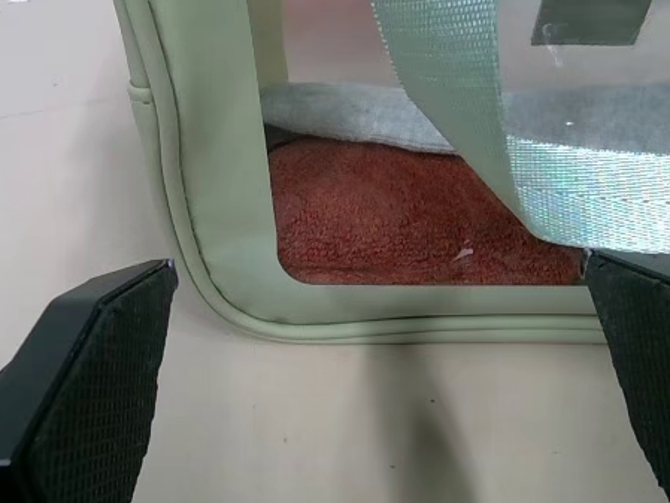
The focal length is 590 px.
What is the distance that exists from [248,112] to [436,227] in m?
0.067

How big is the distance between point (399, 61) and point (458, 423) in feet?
0.292

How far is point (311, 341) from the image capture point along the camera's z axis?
0.165 m

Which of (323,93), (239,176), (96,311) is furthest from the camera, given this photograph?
(323,93)

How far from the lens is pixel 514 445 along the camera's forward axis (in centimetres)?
14.2

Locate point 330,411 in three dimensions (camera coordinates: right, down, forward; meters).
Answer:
(-0.001, 0.041, 0.151)

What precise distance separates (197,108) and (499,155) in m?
0.067

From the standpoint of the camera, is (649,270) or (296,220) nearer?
(649,270)

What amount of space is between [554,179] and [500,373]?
62 mm

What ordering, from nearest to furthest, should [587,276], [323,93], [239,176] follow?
[587,276]
[239,176]
[323,93]

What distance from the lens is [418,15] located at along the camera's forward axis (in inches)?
4.08

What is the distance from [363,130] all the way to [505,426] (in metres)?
0.101

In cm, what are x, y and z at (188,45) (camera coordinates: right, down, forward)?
(-3.1, -4.4, 12.3)

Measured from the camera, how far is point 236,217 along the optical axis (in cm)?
15.1

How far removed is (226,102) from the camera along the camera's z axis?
0.433 ft

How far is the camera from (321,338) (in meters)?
0.166

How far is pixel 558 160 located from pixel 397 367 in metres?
0.071

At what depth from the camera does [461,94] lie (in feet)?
0.353

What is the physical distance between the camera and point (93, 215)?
8.57 inches

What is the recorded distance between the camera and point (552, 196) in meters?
0.115

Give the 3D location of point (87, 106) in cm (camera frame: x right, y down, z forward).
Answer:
(-12.0, -7.0, 28.1)

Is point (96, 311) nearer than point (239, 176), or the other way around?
point (96, 311)

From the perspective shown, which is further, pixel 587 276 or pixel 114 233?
pixel 114 233
